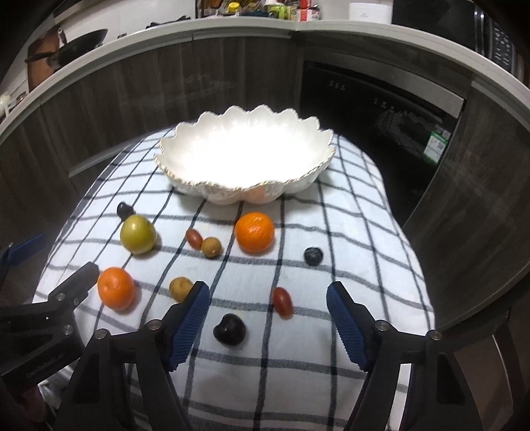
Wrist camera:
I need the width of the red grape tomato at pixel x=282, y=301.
1.9 centimeters
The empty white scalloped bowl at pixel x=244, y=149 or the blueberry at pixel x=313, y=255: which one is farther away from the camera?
the empty white scalloped bowl
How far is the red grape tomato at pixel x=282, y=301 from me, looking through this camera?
18.0 centimeters
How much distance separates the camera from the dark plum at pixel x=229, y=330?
15.4 centimeters
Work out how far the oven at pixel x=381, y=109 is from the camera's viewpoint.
41.3 centimeters
